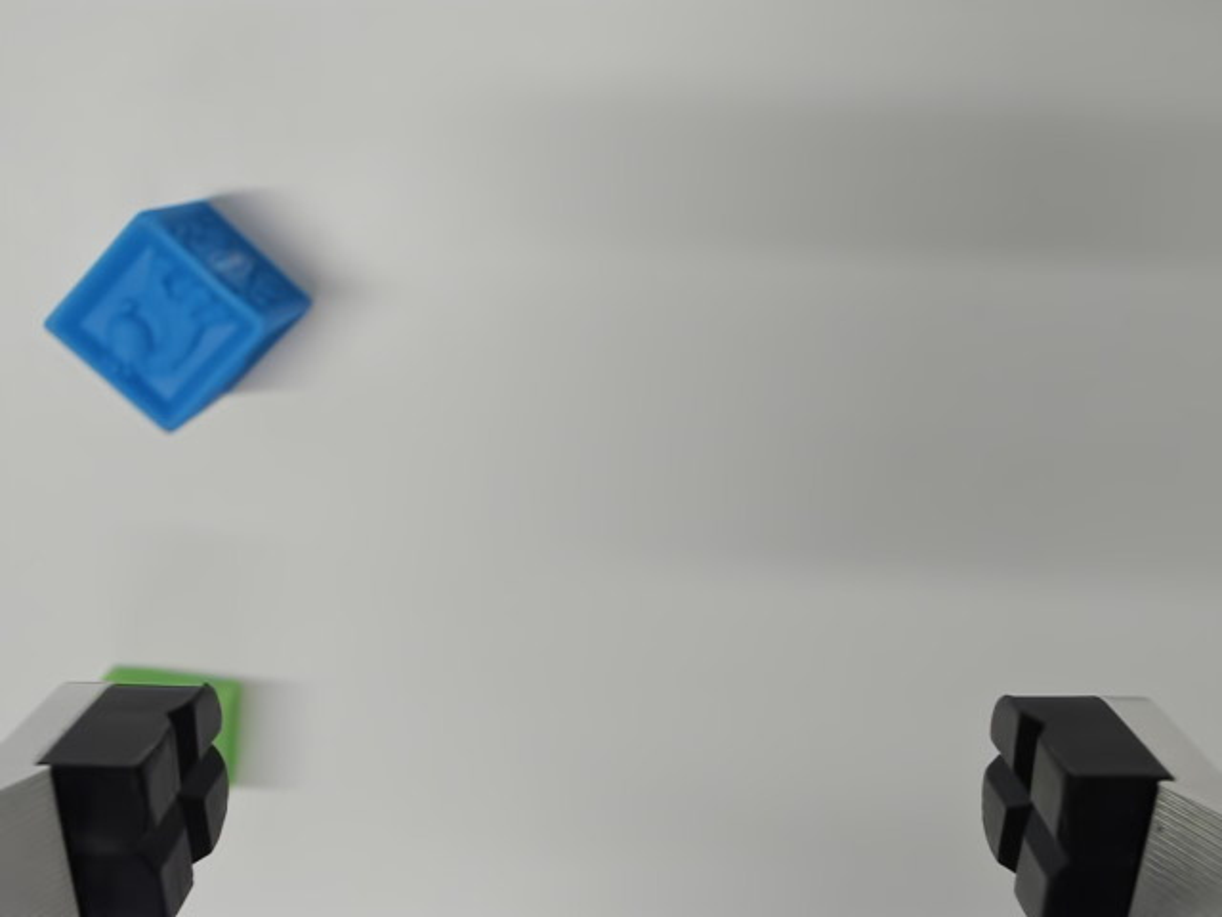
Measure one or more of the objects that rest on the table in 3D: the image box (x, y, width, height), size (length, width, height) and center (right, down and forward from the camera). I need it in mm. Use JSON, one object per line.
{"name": "blue cube block", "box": [46, 203, 263, 227], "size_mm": [58, 57, 52], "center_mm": [-150, -53, 353]}

